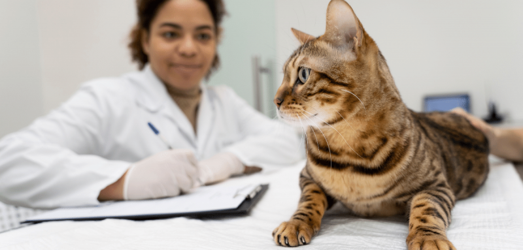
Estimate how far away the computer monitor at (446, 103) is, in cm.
81.3
